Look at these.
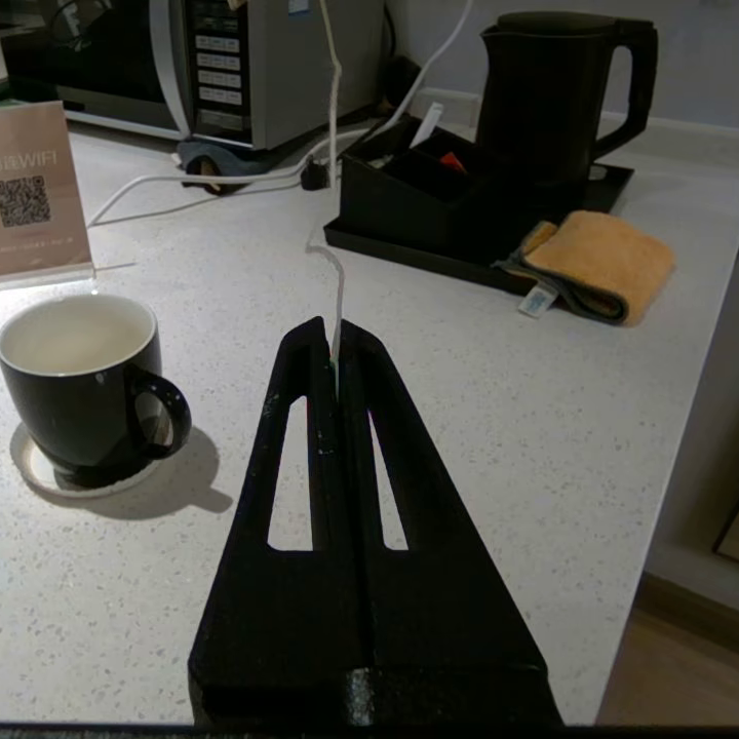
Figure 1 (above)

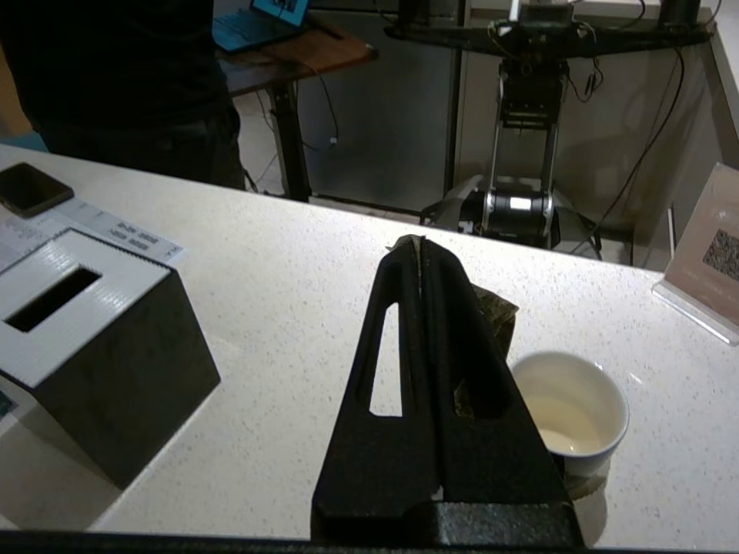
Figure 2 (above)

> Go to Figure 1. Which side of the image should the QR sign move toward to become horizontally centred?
Right
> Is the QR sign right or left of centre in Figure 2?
Right
